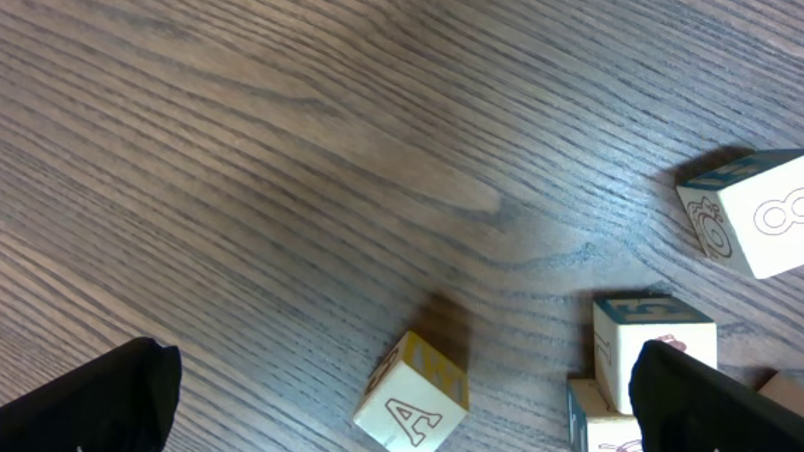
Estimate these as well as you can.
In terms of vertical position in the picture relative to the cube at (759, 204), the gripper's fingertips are further down.
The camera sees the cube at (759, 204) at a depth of 13.7 centimetres.
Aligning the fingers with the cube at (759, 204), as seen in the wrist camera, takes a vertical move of 1.2 centimetres up.
